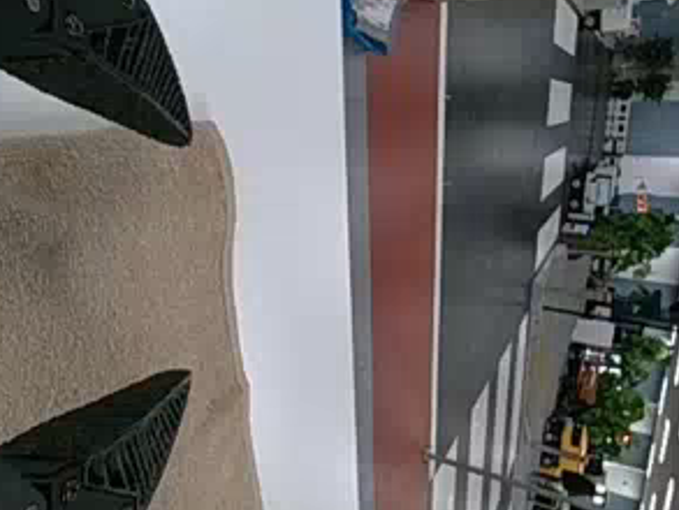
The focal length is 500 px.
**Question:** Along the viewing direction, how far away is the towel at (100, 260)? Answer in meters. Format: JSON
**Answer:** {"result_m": 0.3}

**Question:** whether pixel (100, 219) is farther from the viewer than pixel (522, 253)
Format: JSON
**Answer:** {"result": false}

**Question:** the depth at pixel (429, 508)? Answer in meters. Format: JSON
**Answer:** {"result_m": 3.7}

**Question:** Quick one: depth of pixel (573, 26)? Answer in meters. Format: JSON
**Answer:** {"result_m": 6.7}

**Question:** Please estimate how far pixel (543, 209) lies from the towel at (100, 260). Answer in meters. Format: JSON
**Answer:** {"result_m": 6.8}

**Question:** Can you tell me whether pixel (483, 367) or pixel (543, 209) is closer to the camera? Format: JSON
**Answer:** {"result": "pixel (483, 367)"}

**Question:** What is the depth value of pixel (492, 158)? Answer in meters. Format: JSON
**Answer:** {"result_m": 4.0}

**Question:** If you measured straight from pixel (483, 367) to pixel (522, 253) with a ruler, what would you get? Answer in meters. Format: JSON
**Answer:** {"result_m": 1.6}

